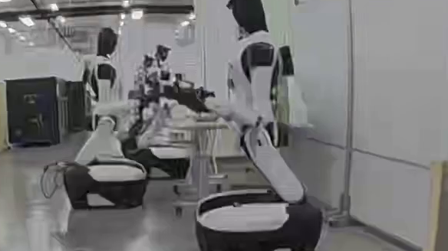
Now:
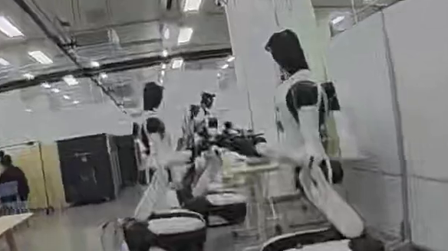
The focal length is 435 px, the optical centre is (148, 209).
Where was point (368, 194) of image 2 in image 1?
[311, 163]
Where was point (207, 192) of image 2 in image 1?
[152, 144]
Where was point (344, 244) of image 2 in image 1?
[282, 207]
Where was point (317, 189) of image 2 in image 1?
[262, 150]
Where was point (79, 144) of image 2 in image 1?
[28, 86]
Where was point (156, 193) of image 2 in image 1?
[100, 140]
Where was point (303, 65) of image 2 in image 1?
[262, 26]
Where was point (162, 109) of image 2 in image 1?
[115, 55]
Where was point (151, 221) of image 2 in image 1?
[92, 167]
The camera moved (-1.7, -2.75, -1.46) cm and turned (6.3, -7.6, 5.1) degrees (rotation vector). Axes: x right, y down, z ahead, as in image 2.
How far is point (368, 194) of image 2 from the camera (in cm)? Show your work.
Same point in image 1: (311, 163)
Lens distortion: too large to triangulate
Depth ≈ 327.4 cm
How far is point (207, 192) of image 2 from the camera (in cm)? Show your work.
Same point in image 1: (152, 144)
Lens distortion: small
Without the rotation = (152, 144) rotated by (-6.3, 7.6, -5.1) degrees = (206, 189)
Shift in y = 189 - 192 = -3 px, too small to triangulate
Depth ≈ 488.6 cm
